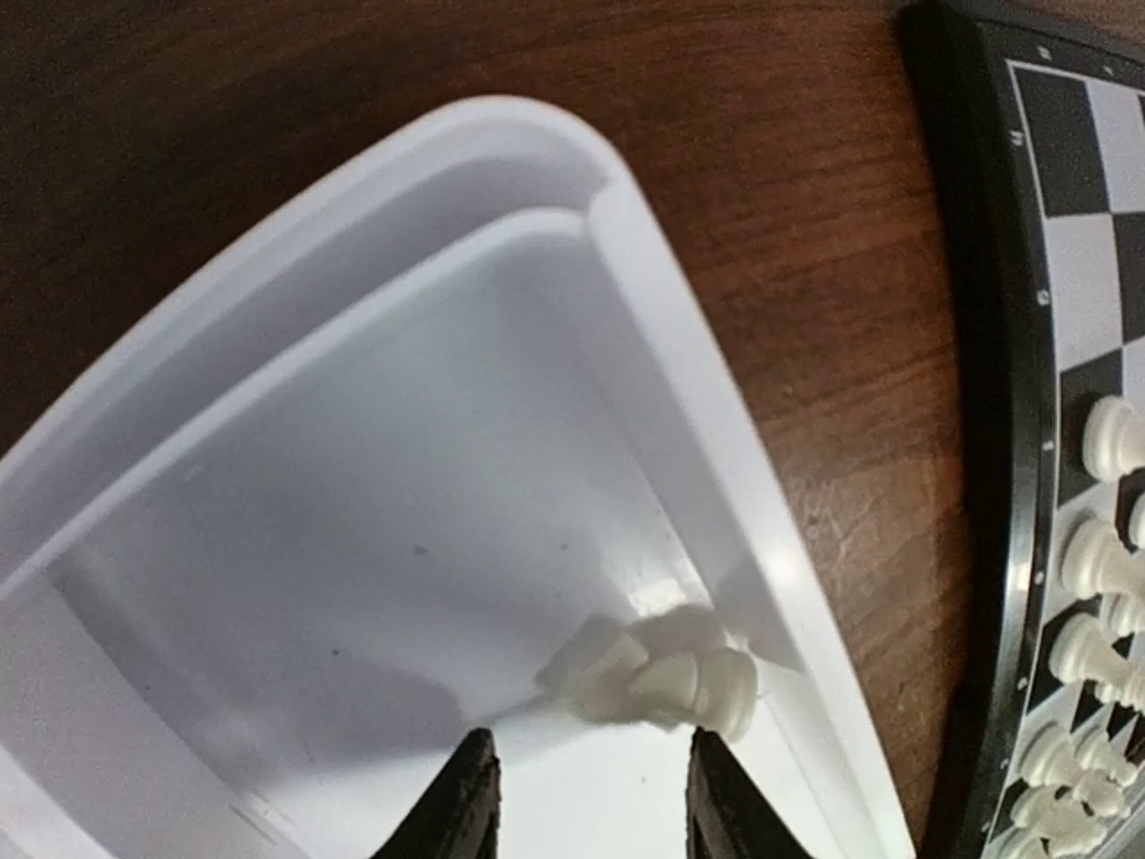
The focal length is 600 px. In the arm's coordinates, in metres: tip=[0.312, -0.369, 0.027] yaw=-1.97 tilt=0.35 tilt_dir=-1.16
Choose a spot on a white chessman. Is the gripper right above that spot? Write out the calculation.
White chessman: at (1051, 765)
Where the gripper would land: (582, 727)
Offset right in the picture ~ 0.135 m
Offset up in the picture ~ -0.044 m
Picture right, in the arm's axes = (cos(yaw), sin(yaw)) = (cos(-1.97), sin(-1.97)) = (-0.389, -0.921)
Picture up, in the arm's axes = (-sin(yaw), cos(yaw)) = (0.921, -0.389)
Move = offset right * picture right + offset up * picture up = 0.135 * (-0.389, -0.921) + (-0.044) * (0.921, -0.389) = (-0.093, -0.107) m
Target = tip + move = (0.312, -0.369) + (-0.093, -0.107) = (0.219, -0.476) m
Length of the move = sqrt((-0.093)**2 + (-0.107)**2) = 0.142 m
Lined up (within 0.02 m)? 0.142 >= 0.02, so no
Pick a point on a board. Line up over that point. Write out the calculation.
Board: at (1031, 102)
Where the gripper would land: (582, 727)
Offset right in the picture ~ 0.089 m
Offset up in the picture ~ 0.121 m
Picture right, in the arm's axes = (cos(yaw), sin(yaw)) = (cos(-1.97), sin(-1.97)) = (-0.389, -0.921)
Picture up, in the arm's axes = (-sin(yaw), cos(yaw)) = (0.921, -0.389)
Move = offset right * picture right + offset up * picture up = 0.089 * (-0.389, -0.921) + 0.121 * (0.921, -0.389) = (0.077, -0.129) m
Target = tip + move = (0.312, -0.369) + (0.077, -0.129) = (0.389, -0.498) m
Length of the move = sqrt(0.077**2 + (-0.129)**2) = 0.150 m
Lined up before the move (within 0.02 m)? 0.150 >= 0.02, so no
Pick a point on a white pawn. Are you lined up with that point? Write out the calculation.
White pawn: at (1115, 428)
Where the gripper would land: (582, 727)
Offset right in the picture ~ 0.117 m
Offset up in the picture ~ 0.056 m
Picture right, in the arm's axes = (cos(yaw), sin(yaw)) = (cos(-1.97), sin(-1.97)) = (-0.389, -0.921)
Picture up, in the arm's axes = (-sin(yaw), cos(yaw)) = (0.921, -0.389)
Move = offset right * picture right + offset up * picture up = 0.117 * (-0.389, -0.921) + 0.056 * (0.921, -0.389) = (0.006, -0.130) m
Target = tip + move = (0.312, -0.369) + (0.006, -0.130) = (0.318, -0.499) m
Length of the move = sqrt(0.006**2 + (-0.130)**2) = 0.130 m
Lined up (within 0.02 m)? 0.130 >= 0.02, so no
